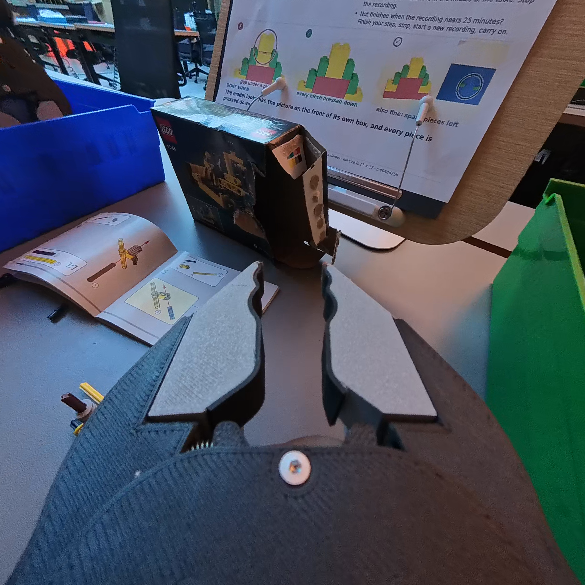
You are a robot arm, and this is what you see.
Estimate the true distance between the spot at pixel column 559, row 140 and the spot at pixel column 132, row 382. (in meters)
1.847 m.
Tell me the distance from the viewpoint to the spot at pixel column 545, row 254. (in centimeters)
17.0 cm.
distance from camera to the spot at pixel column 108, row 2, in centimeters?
412.7 cm.
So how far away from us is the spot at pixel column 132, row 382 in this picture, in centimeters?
7.1 cm.
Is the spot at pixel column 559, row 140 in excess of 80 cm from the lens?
Yep.
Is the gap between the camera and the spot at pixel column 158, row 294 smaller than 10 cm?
Nope.
